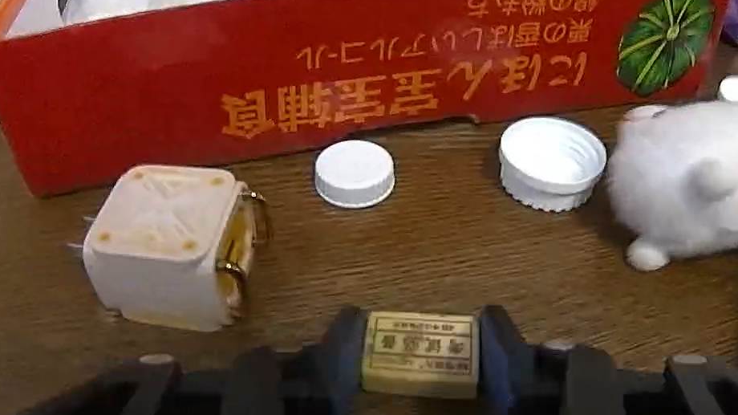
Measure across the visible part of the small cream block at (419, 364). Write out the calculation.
Physical size: about 2.3 cm
Edge pixels: (418, 397), (423, 313)
Apparent size = sqrt((423 - 418)^2 + (397 - 313)^2) = 84 px
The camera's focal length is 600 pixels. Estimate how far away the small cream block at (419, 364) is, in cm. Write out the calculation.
Distance from the camera = focal length * physical size / apparent size = 600 * 2.3 / 84 = 16.4 cm
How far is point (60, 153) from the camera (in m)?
0.195
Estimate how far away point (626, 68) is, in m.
0.263
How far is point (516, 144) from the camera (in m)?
0.223
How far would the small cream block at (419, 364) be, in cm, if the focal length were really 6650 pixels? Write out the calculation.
Distance from the camera = focal length * physical size / apparent size = 6650 * 2.3 / 84 = 182.1 cm
